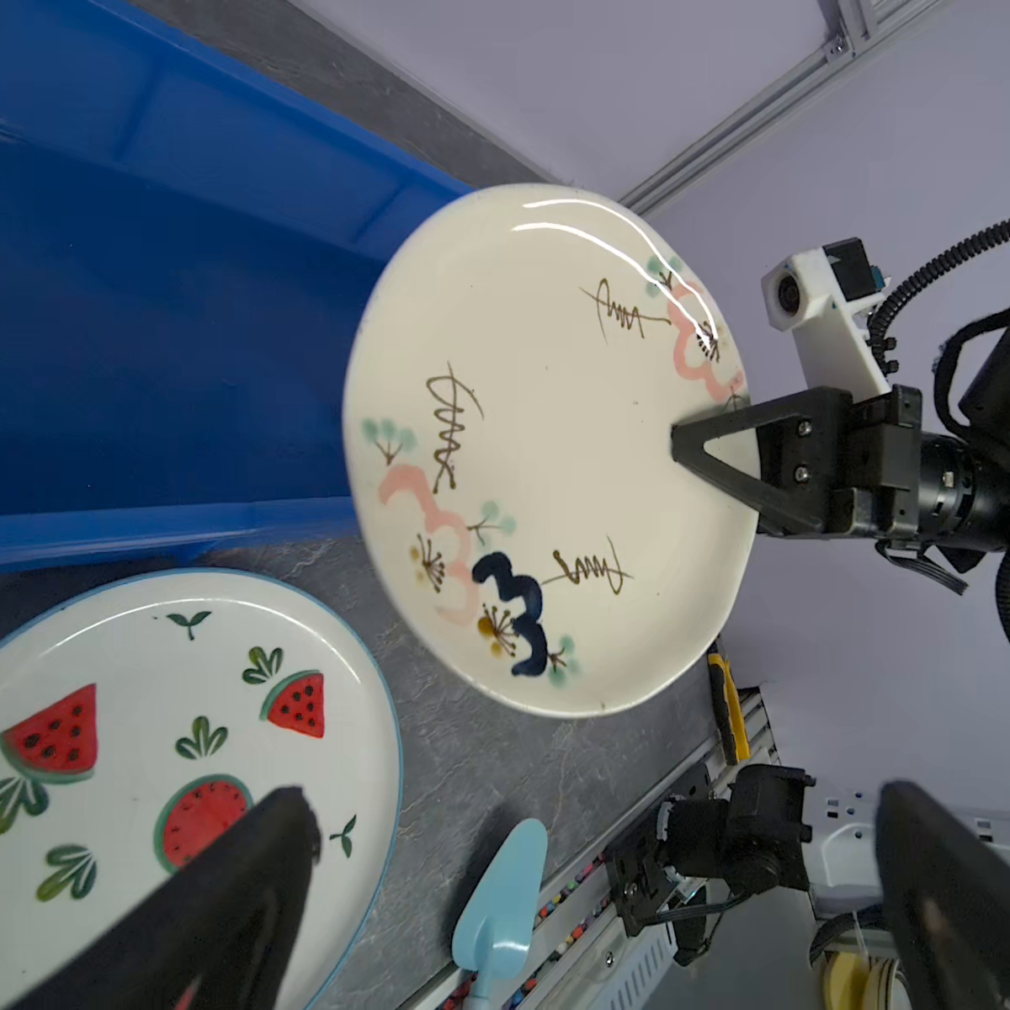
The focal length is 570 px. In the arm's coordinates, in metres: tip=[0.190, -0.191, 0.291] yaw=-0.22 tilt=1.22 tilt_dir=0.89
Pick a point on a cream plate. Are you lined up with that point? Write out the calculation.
Cream plate: at (552, 419)
Where the gripper would land if lowered vertically: (92, 850)
Gap right in the image ≈ 0.055 m
Gap up in the image ≈ 0.142 m
Image right, in the arm's axes = (cos(yaw), sin(yaw)) = (cos(-0.22), sin(-0.22)) = (0.976, -0.218)
Image up, in the arm's axes = (-sin(yaw), cos(yaw)) = (0.218, 0.976)
Move = gap right * image right + gap up * image up = 0.055 * (0.976, -0.218) + 0.142 * (0.218, 0.976) = (0.085, 0.127) m
New position = tip + move = (0.190, -0.191) + (0.085, 0.127) = (0.275, -0.064) m
Distance to move = sqrt(0.085^2 + 0.127^2) = 0.153 m
Lined up (within 0.02 m)? 0.153 >= 0.02, so no
